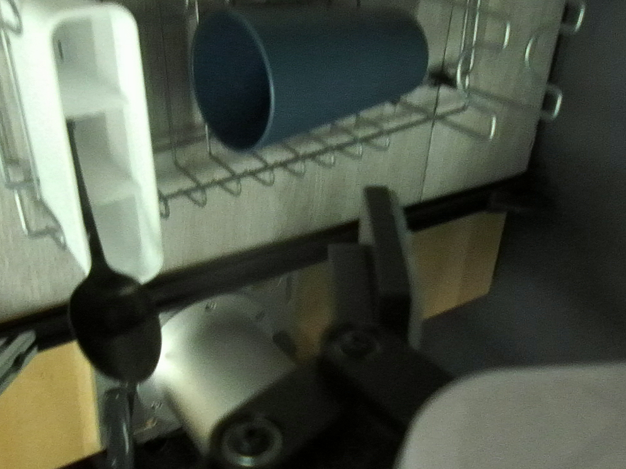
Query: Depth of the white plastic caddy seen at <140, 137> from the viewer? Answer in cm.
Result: The camera is 35.3 cm from the white plastic caddy seen at <140, 137>.
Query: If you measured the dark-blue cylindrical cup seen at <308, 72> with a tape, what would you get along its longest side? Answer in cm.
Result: Maybe 16.1 cm.
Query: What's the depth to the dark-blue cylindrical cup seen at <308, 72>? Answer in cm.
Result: I'd say 40.2 cm.
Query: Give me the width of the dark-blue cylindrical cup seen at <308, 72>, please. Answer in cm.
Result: Roughly 7.6 cm.
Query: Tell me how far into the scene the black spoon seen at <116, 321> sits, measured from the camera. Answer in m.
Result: About 0.320 m from the camera.
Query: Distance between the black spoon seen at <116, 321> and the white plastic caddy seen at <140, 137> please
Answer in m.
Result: approx 0.096 m
